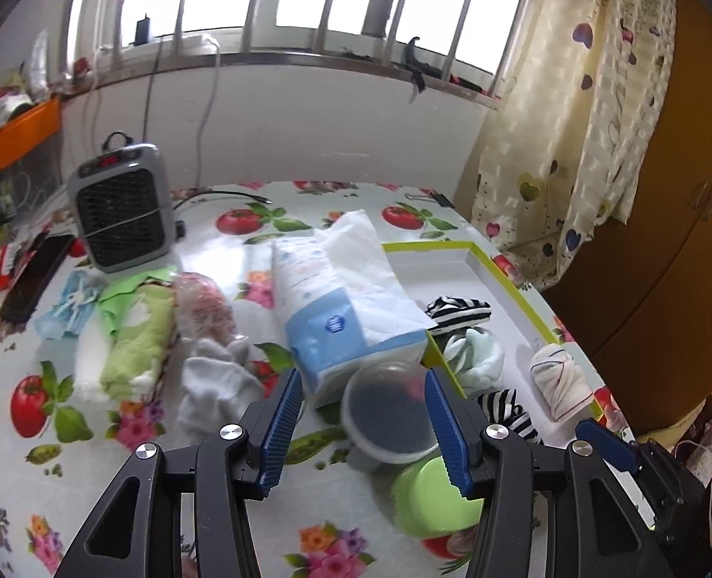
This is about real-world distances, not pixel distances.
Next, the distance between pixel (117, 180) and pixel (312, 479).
About 12.3 inches.
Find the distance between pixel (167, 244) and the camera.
11.2 inches, roughly.
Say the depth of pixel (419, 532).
5.0 inches, roughly.
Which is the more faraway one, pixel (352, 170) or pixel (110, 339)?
Pixel (352, 170) is further.
